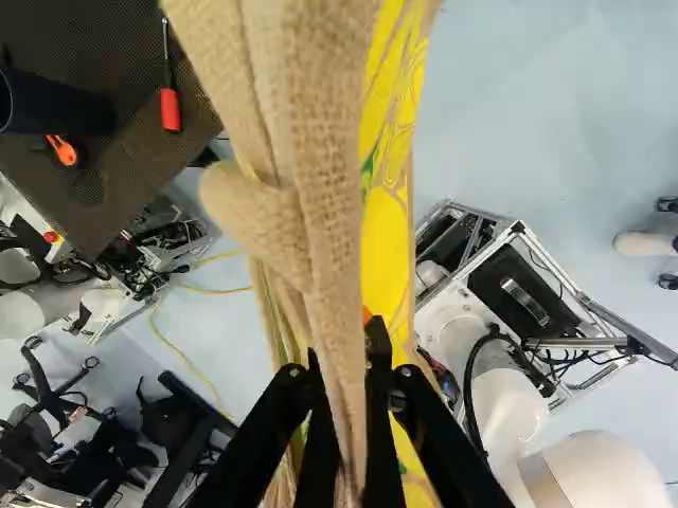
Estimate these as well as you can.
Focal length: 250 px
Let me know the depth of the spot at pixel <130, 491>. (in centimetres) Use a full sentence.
Measured from the camera, the spot at pixel <130, 491> is 184.5 centimetres away.
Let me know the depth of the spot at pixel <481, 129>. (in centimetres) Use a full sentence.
Measured from the camera, the spot at pixel <481, 129> is 96.3 centimetres away.
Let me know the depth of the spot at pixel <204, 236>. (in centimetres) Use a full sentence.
Measured from the camera, the spot at pixel <204, 236> is 107.9 centimetres away.
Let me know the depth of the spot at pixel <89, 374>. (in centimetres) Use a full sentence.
Measured from the camera, the spot at pixel <89, 374> is 152.1 centimetres away.
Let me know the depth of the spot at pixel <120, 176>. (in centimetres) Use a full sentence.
Measured from the camera, the spot at pixel <120, 176> is 46.8 centimetres away.
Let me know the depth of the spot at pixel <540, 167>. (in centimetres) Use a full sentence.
Measured from the camera, the spot at pixel <540, 167> is 99.2 centimetres away.
